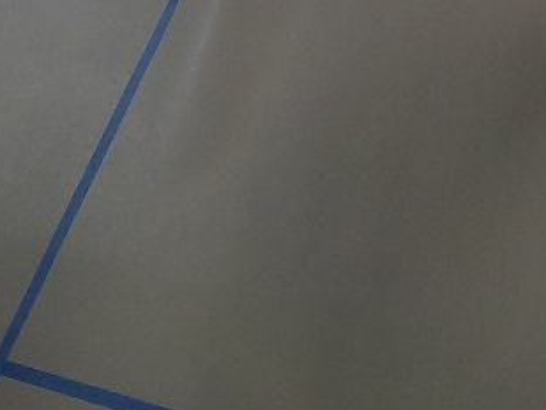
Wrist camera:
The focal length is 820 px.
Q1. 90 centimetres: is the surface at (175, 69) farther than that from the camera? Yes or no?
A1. No.

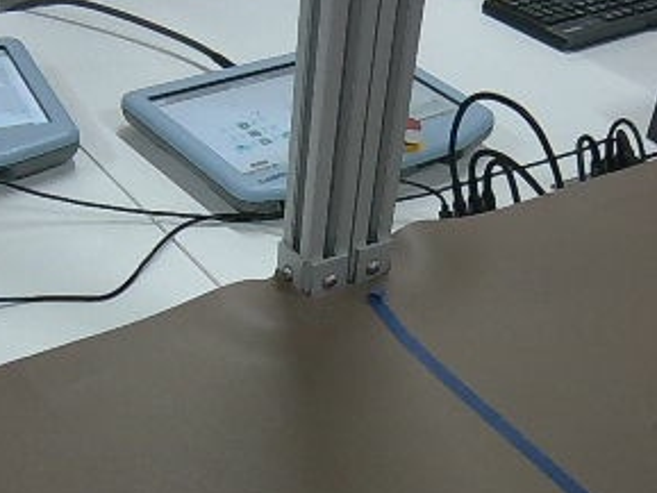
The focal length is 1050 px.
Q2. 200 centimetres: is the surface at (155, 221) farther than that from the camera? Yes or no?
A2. No.

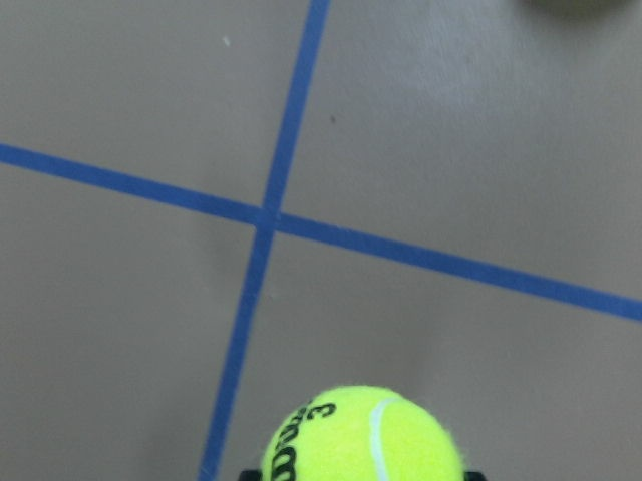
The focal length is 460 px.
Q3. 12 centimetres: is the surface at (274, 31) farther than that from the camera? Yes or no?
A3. Yes.

